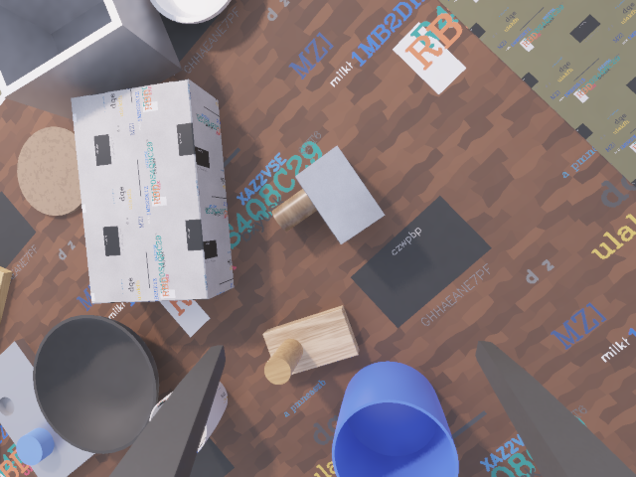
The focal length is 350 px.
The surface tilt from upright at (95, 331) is 54 deg.
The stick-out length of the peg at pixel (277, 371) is 0.04 m.
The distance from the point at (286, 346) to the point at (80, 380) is 0.23 m.
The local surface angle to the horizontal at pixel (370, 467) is 89 deg.
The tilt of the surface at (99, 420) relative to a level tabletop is 42 deg.
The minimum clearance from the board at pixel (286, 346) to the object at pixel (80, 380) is 0.10 m.
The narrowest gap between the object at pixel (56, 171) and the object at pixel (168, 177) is 0.03 m.
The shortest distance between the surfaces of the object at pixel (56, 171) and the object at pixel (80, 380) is 0.10 m.
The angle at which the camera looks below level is 79 deg.
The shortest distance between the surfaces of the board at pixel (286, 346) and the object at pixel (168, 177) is 0.05 m.
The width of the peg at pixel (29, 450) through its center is 0.03 m.
